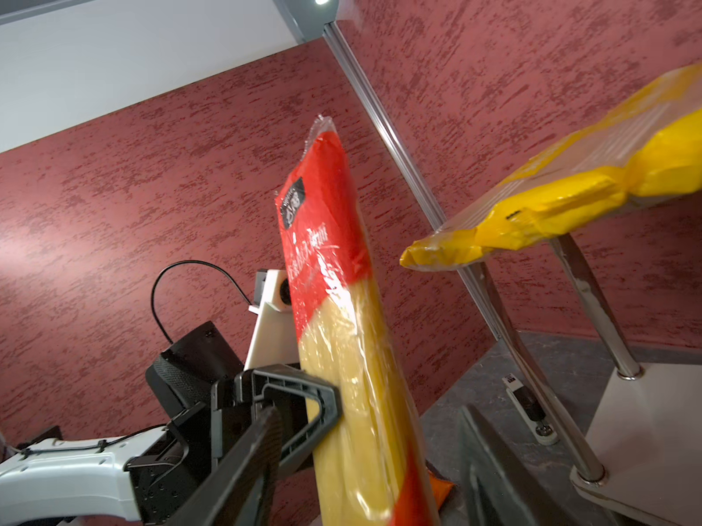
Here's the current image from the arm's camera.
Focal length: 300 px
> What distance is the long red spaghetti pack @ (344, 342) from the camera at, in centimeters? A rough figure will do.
Approximately 16 cm
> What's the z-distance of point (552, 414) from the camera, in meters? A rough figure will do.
Approximately 0.31 m
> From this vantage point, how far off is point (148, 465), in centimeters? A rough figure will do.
Approximately 27 cm
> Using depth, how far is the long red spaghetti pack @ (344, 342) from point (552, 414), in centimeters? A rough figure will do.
Approximately 29 cm
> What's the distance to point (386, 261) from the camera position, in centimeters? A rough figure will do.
Approximately 80 cm
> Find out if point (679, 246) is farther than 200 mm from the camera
Yes
